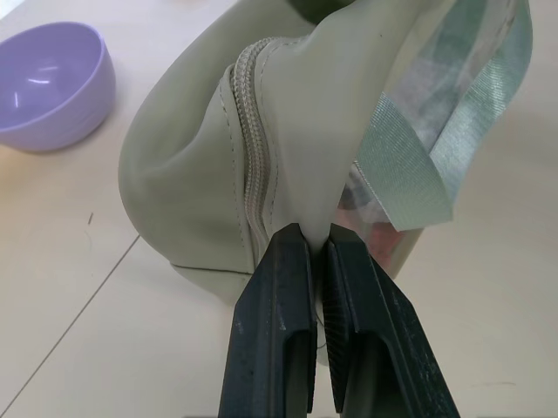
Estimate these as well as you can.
At what distance from the camera does the zipper at (x=253, y=184) appear (mm)? Leave out the unit.
=> 103
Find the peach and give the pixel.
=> Peach not visible.
